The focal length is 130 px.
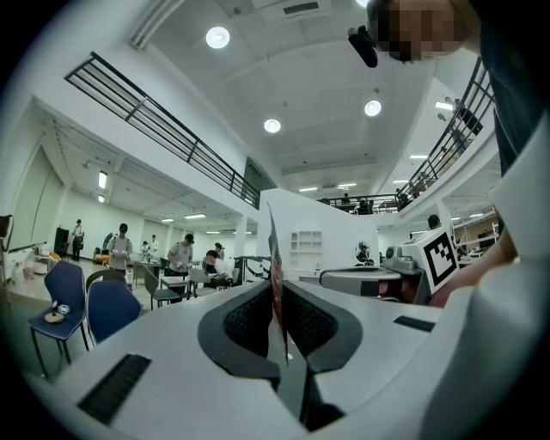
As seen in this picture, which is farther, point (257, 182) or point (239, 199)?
point (257, 182)

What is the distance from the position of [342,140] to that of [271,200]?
4.47 m

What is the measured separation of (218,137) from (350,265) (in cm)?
593.0

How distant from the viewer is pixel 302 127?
4.90 m

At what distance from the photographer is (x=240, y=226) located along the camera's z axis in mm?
4399

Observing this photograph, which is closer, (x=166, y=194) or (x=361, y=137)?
(x=166, y=194)

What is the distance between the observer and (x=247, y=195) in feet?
18.61

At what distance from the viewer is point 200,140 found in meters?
2.95

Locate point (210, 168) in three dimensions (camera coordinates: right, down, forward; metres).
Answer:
(-1.945, -1.437, 3.454)

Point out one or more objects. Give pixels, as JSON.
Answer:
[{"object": "tea bag packet", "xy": [276, 276]}]

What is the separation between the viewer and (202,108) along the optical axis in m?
3.00

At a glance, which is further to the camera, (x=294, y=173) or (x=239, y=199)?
(x=294, y=173)

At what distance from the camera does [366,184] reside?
8.30 meters

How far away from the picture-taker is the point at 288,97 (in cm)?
369.2

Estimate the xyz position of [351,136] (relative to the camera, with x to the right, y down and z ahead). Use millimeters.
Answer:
(3509, -3784, 4949)

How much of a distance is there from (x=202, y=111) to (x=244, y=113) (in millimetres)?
1870

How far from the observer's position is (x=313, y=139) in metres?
5.46

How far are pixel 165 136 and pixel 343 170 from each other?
8453 mm
